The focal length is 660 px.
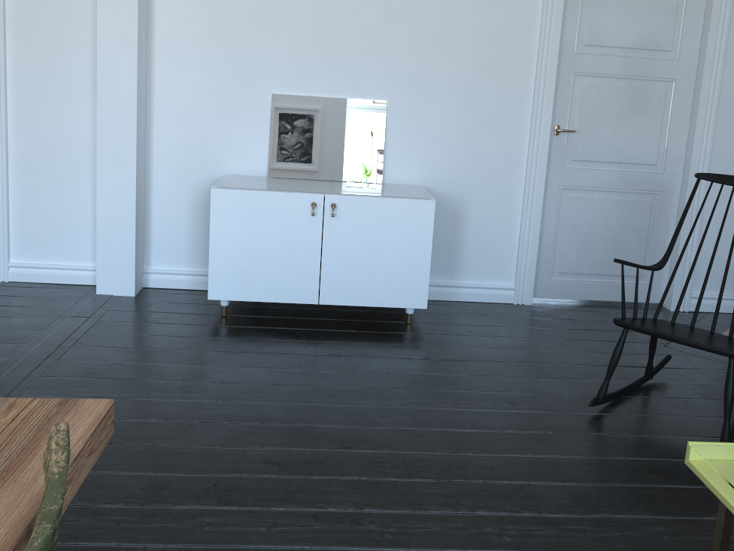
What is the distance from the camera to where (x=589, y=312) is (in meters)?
4.26

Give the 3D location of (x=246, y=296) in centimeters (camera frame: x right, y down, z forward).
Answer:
(-66, 11, 364)

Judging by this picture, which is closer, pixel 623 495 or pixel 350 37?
pixel 623 495

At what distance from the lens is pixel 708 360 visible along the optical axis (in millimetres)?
3573

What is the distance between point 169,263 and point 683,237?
129 inches

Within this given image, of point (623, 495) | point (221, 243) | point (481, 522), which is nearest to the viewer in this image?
point (481, 522)

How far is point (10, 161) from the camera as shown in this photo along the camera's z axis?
3.91m

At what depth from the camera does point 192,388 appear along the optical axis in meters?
2.89

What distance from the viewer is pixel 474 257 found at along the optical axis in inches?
167

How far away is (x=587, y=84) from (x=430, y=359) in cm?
204

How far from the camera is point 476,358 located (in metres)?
3.40

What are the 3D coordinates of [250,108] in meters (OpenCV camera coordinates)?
(-0.70, -1.01, 3.91)

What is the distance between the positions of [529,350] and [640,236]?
4.47ft

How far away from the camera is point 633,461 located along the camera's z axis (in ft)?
8.35

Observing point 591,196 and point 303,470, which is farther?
point 591,196

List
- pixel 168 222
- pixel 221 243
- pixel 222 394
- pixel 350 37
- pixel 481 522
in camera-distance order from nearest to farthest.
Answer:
1. pixel 481 522
2. pixel 222 394
3. pixel 221 243
4. pixel 350 37
5. pixel 168 222

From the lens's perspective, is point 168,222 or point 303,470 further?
point 168,222

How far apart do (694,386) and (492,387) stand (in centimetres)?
100

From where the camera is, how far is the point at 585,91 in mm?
4041

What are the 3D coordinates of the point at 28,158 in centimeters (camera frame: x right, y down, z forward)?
(-202, -70, 391)

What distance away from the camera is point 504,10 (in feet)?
12.6

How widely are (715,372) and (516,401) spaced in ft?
3.94

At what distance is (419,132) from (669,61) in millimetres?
1642
